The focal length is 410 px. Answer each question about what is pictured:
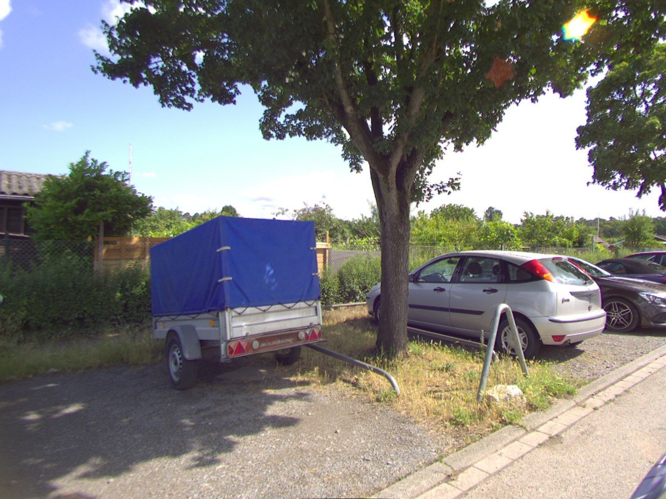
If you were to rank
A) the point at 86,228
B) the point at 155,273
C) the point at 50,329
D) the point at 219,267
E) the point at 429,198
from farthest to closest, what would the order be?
the point at 86,228 > the point at 50,329 > the point at 429,198 > the point at 155,273 > the point at 219,267

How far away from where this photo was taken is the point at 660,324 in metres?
7.18

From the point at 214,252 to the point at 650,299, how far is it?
25.0ft

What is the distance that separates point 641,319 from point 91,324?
9.90 m

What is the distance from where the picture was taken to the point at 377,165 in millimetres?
4719

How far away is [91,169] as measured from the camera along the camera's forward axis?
8.29m

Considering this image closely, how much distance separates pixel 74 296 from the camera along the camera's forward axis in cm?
720

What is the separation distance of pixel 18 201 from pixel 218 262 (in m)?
7.15

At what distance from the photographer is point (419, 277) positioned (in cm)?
713

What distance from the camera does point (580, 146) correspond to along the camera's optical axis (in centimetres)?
1608

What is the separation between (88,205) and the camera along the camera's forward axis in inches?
322

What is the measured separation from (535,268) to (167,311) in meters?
4.78

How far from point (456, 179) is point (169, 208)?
104 feet

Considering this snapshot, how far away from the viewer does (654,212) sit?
3748 cm

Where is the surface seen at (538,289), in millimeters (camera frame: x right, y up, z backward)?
(2733, -507, -5377)

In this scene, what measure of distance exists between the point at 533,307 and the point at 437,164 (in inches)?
103

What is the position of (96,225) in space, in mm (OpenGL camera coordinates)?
(-4544, 447, -8153)

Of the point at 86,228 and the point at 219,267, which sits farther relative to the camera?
the point at 86,228

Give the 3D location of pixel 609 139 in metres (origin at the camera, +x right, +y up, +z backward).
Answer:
(11.05, 4.23, -16.04)

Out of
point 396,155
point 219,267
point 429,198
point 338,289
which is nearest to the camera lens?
point 219,267

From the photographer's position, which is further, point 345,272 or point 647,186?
point 647,186

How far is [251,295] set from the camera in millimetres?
4050

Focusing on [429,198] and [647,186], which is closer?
[429,198]
